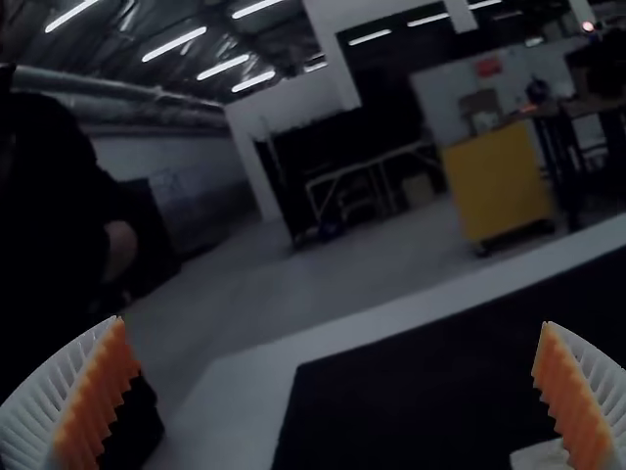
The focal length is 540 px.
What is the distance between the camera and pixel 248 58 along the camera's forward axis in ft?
24.627

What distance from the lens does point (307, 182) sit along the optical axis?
6242 mm

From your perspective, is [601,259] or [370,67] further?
[370,67]

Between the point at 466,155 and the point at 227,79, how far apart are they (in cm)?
533.5

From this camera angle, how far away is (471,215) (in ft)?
11.153

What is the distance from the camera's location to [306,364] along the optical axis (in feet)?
3.117

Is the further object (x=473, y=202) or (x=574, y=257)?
(x=473, y=202)

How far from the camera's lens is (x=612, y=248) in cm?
89.8

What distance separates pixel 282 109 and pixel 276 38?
4.034ft

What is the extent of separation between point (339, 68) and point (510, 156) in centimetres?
320.1

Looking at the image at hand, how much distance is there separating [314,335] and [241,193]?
7.182 m

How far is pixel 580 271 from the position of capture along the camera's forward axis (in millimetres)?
861

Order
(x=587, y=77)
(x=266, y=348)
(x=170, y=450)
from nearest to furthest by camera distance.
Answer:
(x=170, y=450)
(x=266, y=348)
(x=587, y=77)

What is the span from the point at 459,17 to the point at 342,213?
8.685 ft

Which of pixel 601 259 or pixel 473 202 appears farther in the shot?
pixel 473 202

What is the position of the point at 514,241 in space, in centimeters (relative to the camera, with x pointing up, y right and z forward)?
(2.3, 119.2, 348.4)

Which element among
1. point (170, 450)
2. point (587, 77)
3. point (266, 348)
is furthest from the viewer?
point (587, 77)

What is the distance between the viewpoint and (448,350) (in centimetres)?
78.6

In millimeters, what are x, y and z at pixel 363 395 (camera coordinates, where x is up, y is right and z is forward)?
(-214, 37, 744)

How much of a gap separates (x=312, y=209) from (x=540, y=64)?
3.109 m

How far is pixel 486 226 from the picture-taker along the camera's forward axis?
3403mm

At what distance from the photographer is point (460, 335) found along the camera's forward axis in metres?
0.821

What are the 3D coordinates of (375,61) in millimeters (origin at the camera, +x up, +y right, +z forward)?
(2068, 426, 5787)
